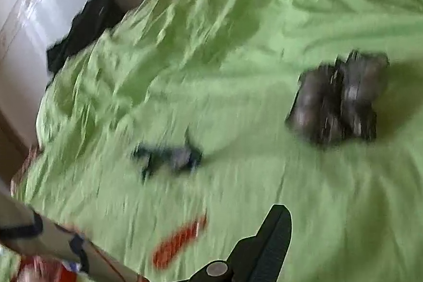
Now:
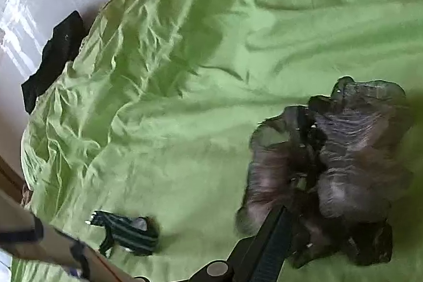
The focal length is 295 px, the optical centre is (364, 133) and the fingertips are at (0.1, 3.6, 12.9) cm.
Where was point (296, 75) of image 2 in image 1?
[319, 54]
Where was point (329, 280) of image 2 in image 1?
[336, 155]
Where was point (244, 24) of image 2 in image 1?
[279, 18]
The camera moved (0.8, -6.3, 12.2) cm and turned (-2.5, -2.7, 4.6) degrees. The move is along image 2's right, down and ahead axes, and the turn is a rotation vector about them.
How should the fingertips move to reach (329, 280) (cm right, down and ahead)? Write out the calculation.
Same point in image 1: (336, 155)
Lens distortion: too large to triangulate
Depth: about 13.5 cm
Right of the camera: about -1.8 cm
Down from the camera: about 7.4 cm
Offset = (right, down, depth) - fingertips = (-1.8, 7.4, 13.5) - (0.1, 3.6, 12.9) = (-1.9, 3.8, 0.6) cm
Would closing now pinch that exact spot? no
